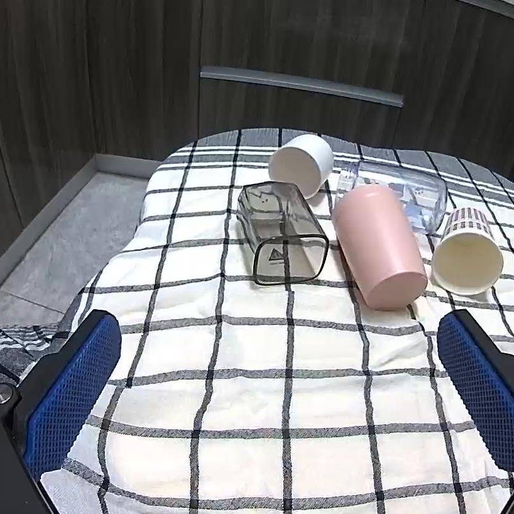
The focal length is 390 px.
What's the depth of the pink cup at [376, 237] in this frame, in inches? 13.2 in
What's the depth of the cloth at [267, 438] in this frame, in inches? 8.9 in
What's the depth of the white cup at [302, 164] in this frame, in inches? 17.4 in
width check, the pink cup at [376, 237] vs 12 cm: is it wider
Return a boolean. False
